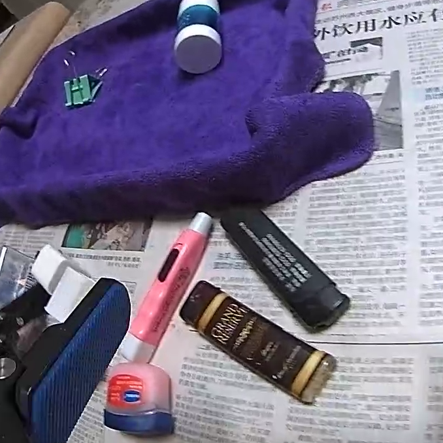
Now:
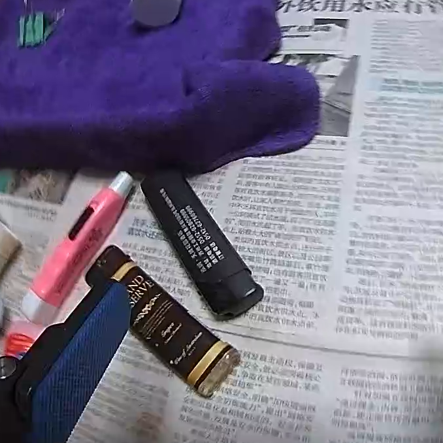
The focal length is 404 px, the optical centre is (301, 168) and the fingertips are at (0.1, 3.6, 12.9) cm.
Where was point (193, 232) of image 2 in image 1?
[277, 257]
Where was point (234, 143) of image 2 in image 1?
[300, 170]
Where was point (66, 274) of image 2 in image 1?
[160, 313]
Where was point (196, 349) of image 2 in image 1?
[296, 361]
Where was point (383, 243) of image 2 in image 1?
out of view
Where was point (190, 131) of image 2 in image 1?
[258, 166]
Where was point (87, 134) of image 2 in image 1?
[156, 183]
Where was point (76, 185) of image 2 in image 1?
[154, 231]
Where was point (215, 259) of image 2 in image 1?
[303, 278]
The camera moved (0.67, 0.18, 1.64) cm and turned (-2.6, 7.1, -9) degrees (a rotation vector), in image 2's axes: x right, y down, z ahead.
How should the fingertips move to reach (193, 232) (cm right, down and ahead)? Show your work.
Match in image 1: (277, 257)
Lens distortion: too large to triangulate
Depth by eye ≈ 16.2 cm
Right of the camera ≈ -4.5 cm
Down from the camera ≈ 2.7 cm
Offset = (right, down, depth) - fingertips = (-4.5, 2.7, 16.2) - (0.1, 3.6, 12.9) = (-4.6, -0.9, 3.3) cm
If I closed now, would that point be between the fingertips? no
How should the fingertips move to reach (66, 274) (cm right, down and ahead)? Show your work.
Match in image 1: (160, 313)
Lens distortion: too large to triangulate
Depth by eye ≈ 15.9 cm
Right of the camera ≈ -10.8 cm
Down from the camera ≈ 4.9 cm
Offset = (right, down, depth) - fingertips = (-10.8, 4.9, 15.9) - (0.1, 3.6, 12.9) = (-10.9, 1.3, 3.0) cm
If I closed now, would that point be between the fingertips? no
